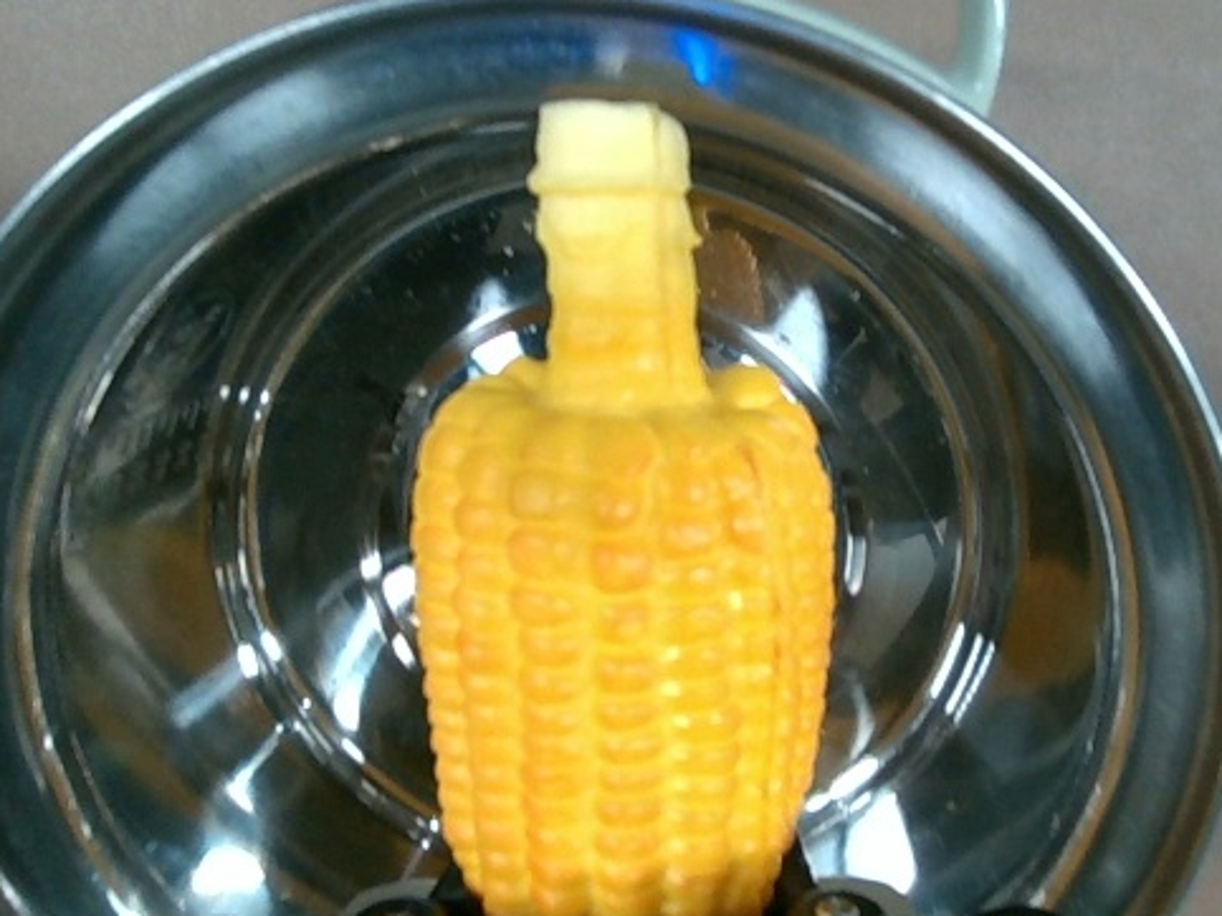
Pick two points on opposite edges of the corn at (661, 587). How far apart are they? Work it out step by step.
True size ~ 5.1 cm
Endpoints: (416, 587), (836, 587)
Apparent size = 836 - 416 = 420 px
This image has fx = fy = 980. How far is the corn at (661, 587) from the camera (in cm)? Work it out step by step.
Distance from the camera = focal length * true size / apparent size = 980 * 5.1 / 420 = 11.9 cm
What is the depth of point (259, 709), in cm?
19.8
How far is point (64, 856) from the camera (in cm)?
16.4
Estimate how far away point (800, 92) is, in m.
0.13
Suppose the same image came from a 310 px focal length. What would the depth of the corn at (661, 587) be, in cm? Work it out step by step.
Distance from the camera = focal length * true size / apparent size = 310 * 5.1 / 420 = 3.8 cm
